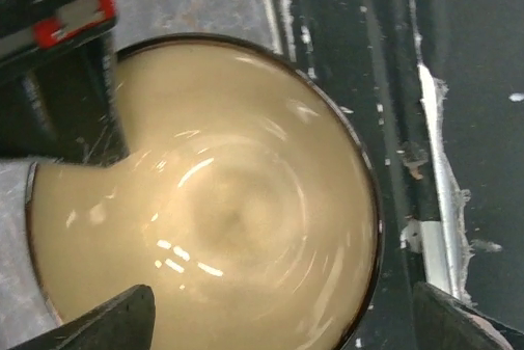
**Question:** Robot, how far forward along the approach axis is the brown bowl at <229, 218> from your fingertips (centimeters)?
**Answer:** 5.2

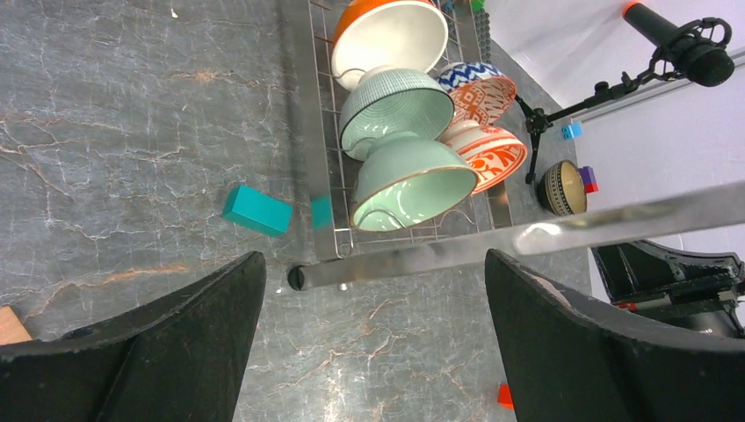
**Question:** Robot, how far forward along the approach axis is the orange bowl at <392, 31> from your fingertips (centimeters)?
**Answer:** 30.3

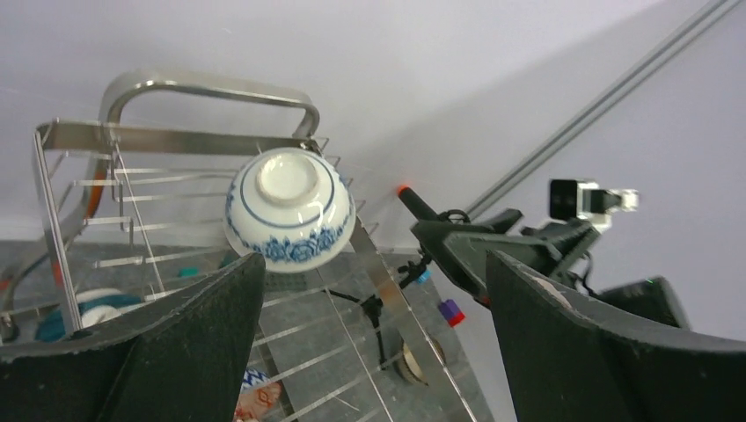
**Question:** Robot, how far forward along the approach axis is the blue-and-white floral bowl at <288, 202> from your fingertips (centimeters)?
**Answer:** 11.2

